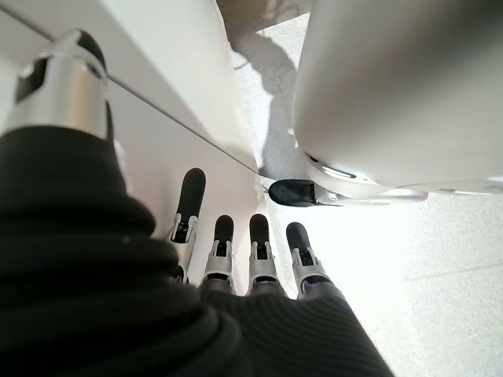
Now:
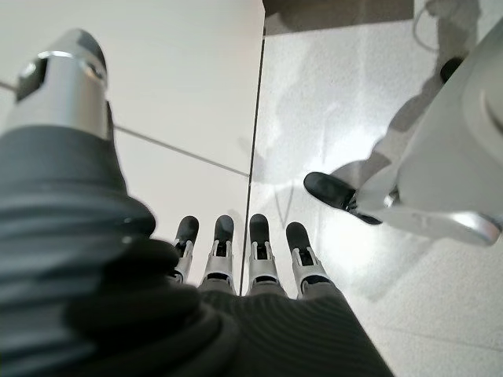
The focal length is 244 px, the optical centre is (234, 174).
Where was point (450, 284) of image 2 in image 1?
[475, 215]
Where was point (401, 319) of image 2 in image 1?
[445, 263]
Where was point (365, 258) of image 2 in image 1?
[392, 218]
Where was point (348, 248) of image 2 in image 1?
[373, 215]
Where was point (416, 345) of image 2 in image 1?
[468, 282]
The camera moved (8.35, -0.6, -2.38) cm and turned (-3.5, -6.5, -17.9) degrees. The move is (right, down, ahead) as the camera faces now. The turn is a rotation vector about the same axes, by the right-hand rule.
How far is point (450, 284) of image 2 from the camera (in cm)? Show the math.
Match in image 1: (475, 215)
Lens distortion: too large to triangulate
Depth by eye ≈ 50.4 cm
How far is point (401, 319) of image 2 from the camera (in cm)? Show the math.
Match in image 1: (445, 263)
Lens distortion: too large to triangulate
Depth by eye ≈ 52.2 cm
